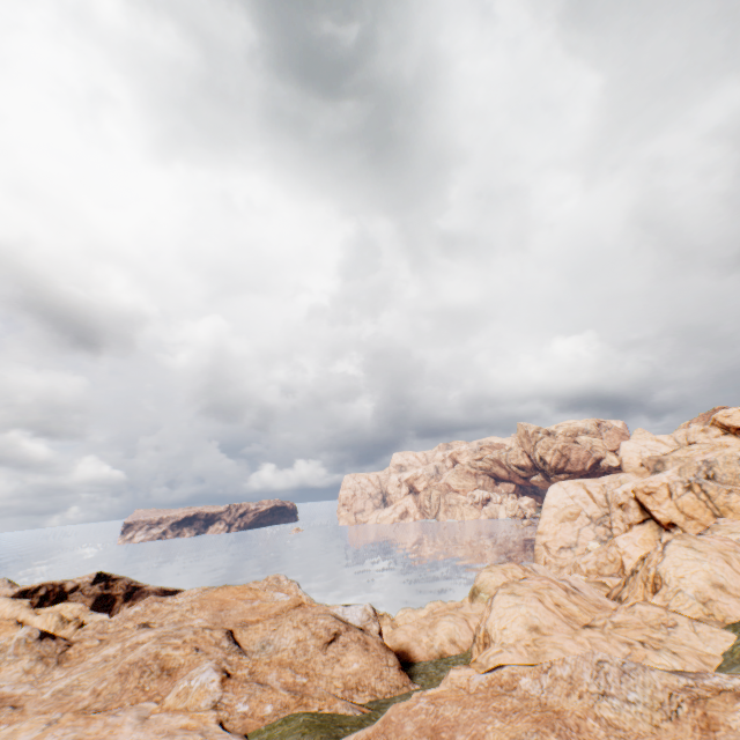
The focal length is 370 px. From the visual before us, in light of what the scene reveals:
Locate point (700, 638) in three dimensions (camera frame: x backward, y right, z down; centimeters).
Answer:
(-2255, 2012, 1638)

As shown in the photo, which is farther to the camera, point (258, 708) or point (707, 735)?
point (258, 708)

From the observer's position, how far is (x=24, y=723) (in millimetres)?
21031

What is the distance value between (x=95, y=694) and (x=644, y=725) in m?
32.0

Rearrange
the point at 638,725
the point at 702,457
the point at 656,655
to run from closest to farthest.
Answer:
the point at 638,725
the point at 656,655
the point at 702,457

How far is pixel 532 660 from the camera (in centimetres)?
2198

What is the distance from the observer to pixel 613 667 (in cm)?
1638

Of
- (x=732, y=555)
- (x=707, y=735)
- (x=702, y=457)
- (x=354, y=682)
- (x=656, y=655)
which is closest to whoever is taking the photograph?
(x=707, y=735)

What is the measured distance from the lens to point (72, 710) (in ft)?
78.6

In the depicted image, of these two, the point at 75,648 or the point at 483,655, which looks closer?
the point at 483,655

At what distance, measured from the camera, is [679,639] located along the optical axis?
22.5m

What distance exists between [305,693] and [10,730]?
17717 mm

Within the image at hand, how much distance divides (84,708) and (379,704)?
757 inches

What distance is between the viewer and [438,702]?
17.3m

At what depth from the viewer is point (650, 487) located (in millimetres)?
68938

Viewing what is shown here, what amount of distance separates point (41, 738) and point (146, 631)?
1672 centimetres

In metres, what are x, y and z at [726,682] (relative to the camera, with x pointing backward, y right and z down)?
(-15.35, 14.80, 12.98)

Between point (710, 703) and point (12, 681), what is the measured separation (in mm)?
45764

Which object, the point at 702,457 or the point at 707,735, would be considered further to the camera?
the point at 702,457

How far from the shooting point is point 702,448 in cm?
7625

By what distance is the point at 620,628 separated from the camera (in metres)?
23.5

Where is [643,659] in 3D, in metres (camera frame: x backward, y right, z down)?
(-20.66, 15.27, 16.17)

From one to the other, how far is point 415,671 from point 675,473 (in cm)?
6285
